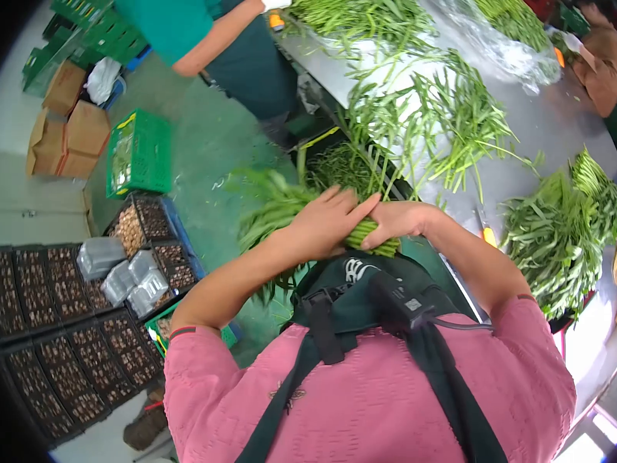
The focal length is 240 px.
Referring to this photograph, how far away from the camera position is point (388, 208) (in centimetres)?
37.8

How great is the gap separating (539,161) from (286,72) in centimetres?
93.7

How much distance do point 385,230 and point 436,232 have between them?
91 millimetres

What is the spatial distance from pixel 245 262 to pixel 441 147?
20.79 inches

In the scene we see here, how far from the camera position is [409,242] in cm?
126.8

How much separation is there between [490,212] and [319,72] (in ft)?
2.174

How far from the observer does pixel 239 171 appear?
1.520 meters

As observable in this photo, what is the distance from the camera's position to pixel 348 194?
1.489ft

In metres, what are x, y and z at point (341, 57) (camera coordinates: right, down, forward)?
(0.082, -0.492, 0.534)

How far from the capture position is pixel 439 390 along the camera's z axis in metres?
0.143

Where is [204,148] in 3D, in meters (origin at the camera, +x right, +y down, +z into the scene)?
(-0.793, -0.613, 1.588)

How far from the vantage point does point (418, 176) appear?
0.520 m

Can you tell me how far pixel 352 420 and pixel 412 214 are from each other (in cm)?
31.4

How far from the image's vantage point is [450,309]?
1.003 feet

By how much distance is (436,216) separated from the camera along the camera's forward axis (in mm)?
349

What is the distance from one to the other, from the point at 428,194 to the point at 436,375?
457 millimetres

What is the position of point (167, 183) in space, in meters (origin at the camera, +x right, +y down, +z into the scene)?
(-1.156, -0.377, 1.654)

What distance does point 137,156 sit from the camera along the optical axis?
1.324 m
